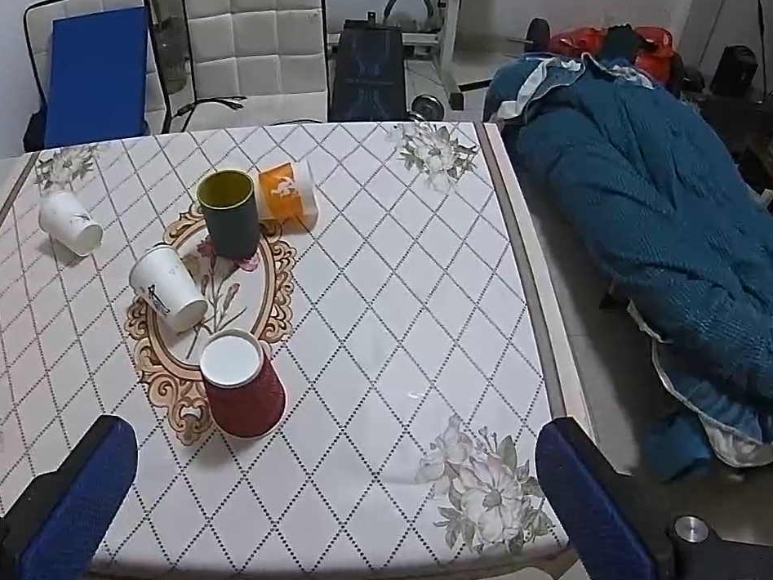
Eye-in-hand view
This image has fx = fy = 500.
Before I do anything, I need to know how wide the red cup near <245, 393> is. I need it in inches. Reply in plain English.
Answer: 3in, roughly.
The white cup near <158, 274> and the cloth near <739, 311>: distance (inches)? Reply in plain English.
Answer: Approximately 46in.
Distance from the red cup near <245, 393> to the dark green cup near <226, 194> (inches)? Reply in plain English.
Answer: roughly 11in
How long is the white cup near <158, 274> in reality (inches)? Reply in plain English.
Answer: Probably 4in.
